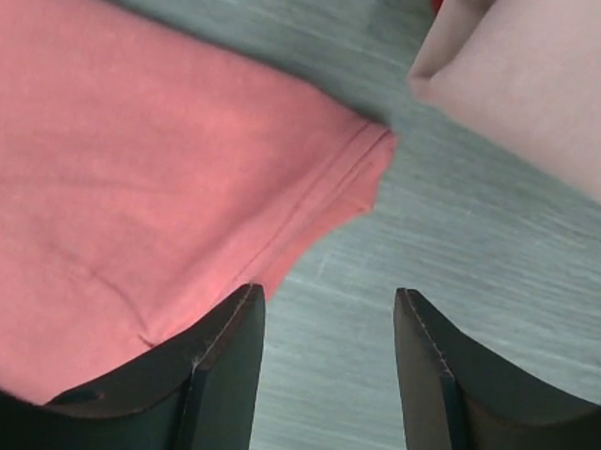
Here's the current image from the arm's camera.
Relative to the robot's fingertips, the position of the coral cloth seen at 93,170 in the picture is higher.
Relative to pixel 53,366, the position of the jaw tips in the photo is higher.
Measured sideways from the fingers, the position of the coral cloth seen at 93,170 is 9.1 centimeters to the left.
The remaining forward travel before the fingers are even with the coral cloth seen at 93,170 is 7.1 centimeters.
